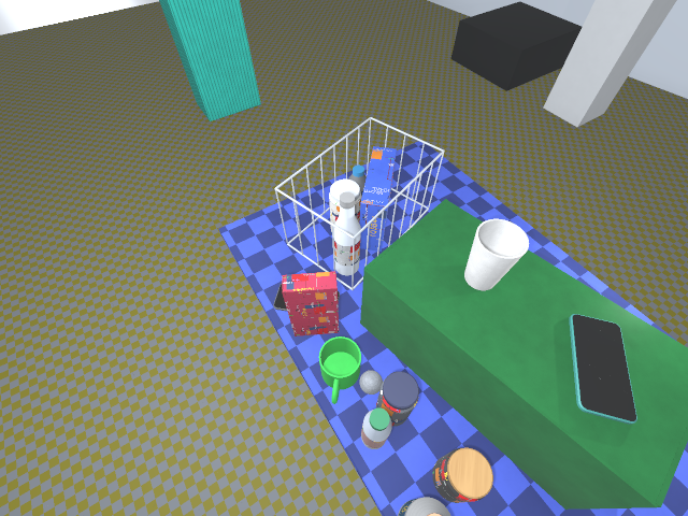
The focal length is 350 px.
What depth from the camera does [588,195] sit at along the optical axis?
77.44 inches

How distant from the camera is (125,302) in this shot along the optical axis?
1585mm

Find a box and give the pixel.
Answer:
(312, 302)

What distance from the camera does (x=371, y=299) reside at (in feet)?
2.153

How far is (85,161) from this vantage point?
2.159m

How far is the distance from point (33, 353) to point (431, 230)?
1.699m

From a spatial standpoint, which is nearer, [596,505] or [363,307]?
[596,505]

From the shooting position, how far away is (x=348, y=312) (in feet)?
2.603

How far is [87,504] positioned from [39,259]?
118.3cm

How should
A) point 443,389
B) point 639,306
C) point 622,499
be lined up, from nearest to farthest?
point 622,499 < point 443,389 < point 639,306

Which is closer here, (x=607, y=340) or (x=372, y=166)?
(x=607, y=340)

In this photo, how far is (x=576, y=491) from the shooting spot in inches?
20.48

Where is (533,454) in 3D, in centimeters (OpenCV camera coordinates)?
(29.5, 30.5, 54.9)

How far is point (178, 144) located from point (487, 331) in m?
2.294

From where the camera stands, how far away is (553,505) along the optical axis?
583 millimetres

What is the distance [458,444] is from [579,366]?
0.863 ft

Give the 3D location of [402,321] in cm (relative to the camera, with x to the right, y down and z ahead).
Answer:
(10.2, 11.1, 61.5)

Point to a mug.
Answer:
(340, 363)

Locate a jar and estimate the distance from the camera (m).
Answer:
[462,475], 0.511 m

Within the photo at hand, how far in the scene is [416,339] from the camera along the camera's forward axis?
61.4 centimetres
